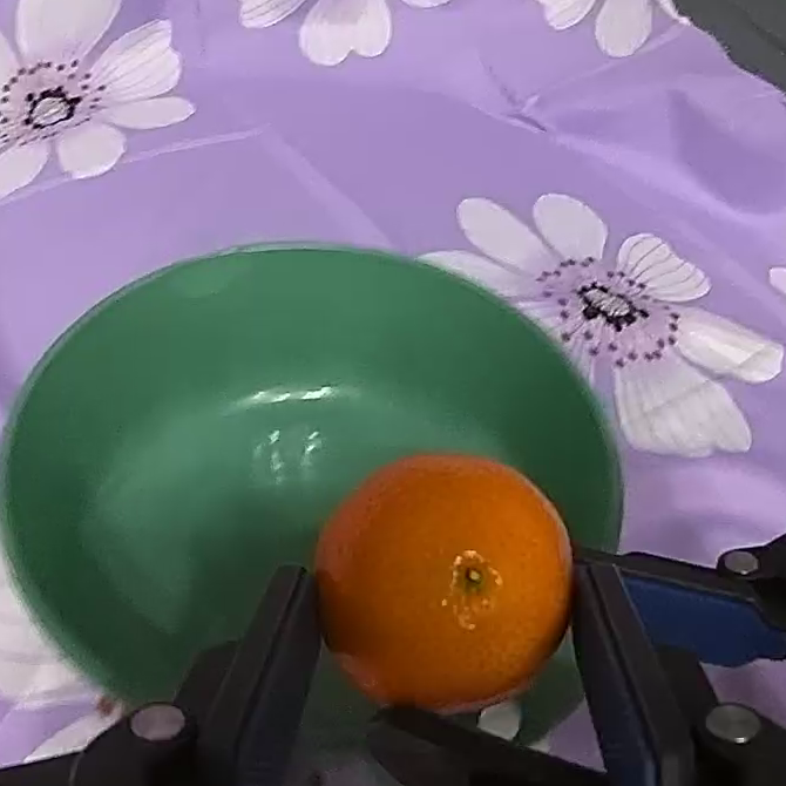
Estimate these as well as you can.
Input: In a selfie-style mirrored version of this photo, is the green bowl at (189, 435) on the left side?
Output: no
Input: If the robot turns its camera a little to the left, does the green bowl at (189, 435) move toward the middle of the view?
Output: yes
